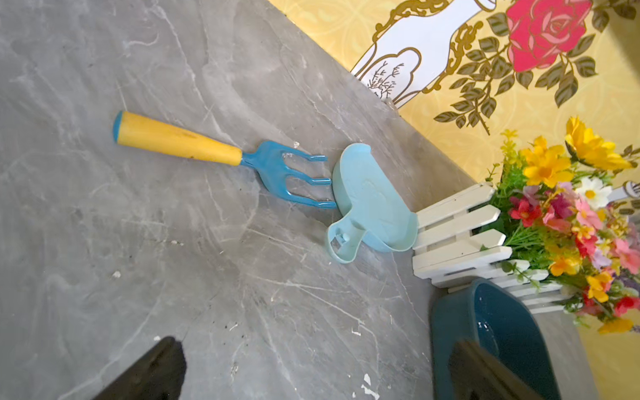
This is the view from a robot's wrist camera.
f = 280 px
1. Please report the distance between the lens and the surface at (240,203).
~27.1 centimetres
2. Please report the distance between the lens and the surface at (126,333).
~18.4 centimetres
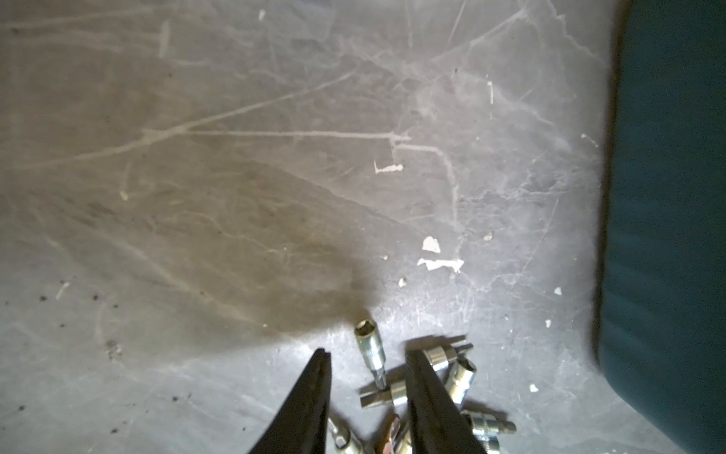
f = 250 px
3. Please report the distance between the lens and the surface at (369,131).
~10.6 centimetres
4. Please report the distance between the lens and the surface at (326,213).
~10.8 centimetres
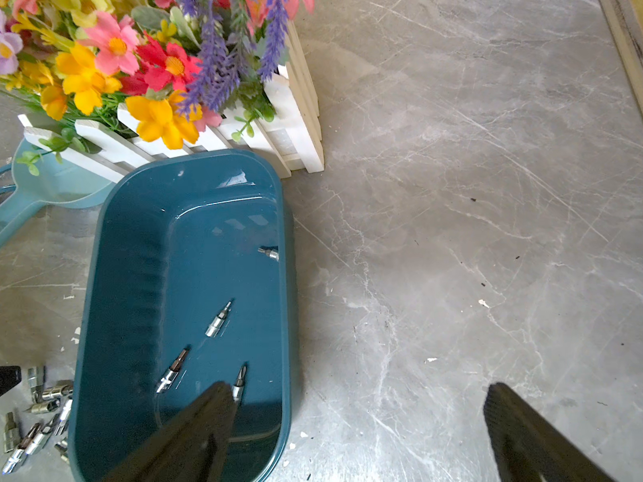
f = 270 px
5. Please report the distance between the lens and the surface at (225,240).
~30.3 centimetres
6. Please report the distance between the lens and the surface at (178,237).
~31.5 centimetres
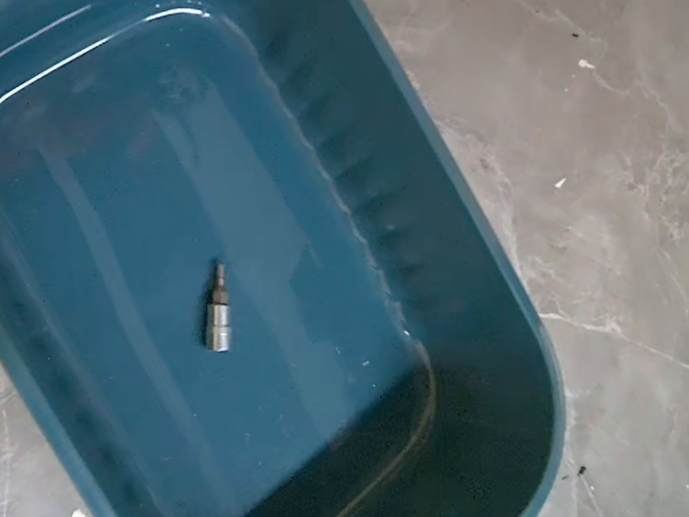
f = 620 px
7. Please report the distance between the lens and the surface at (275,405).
~26.6 centimetres
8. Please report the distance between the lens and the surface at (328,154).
~28.0 centimetres
